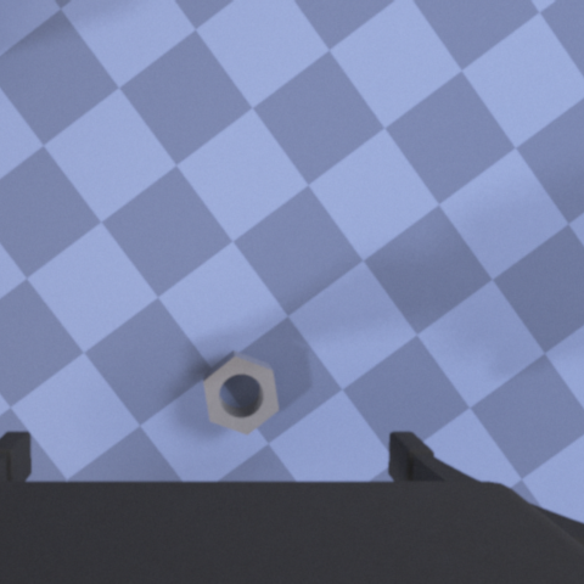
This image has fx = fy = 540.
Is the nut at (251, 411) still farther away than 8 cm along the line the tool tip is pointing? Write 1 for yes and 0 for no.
0
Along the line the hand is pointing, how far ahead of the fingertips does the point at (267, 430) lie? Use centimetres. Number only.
5
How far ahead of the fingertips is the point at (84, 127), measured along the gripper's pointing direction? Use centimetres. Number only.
5
